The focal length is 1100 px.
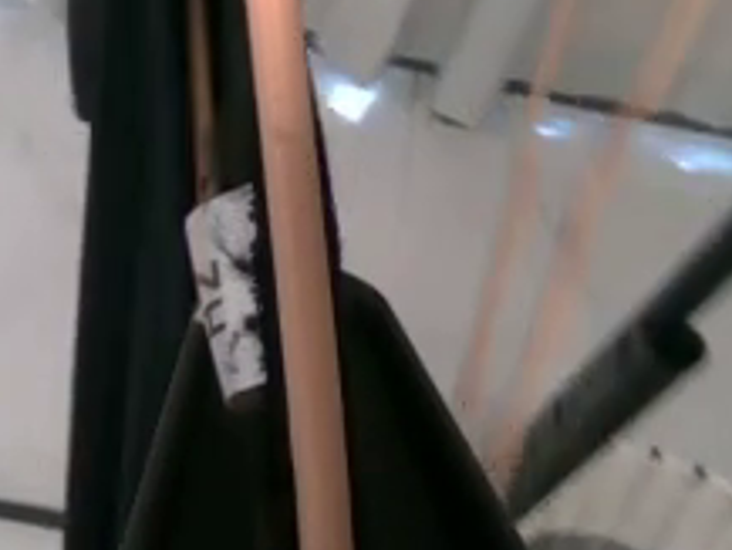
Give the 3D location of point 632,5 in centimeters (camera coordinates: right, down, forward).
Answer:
(30.8, -31.9, 137.9)

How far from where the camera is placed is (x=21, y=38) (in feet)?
4.62

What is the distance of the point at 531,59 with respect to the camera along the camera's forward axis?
1457 mm

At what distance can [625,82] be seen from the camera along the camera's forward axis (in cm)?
149.4

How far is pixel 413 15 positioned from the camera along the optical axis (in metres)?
1.39

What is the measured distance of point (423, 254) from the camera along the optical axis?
1385 millimetres

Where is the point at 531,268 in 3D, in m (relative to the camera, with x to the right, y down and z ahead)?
(0.198, -0.007, 1.407)

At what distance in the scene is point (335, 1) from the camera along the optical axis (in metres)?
1.41

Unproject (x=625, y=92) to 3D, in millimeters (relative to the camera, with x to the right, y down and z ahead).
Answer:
(330, -236, 1509)

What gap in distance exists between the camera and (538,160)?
1485mm

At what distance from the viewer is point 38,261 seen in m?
1.27

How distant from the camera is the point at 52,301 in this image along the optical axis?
1.25m
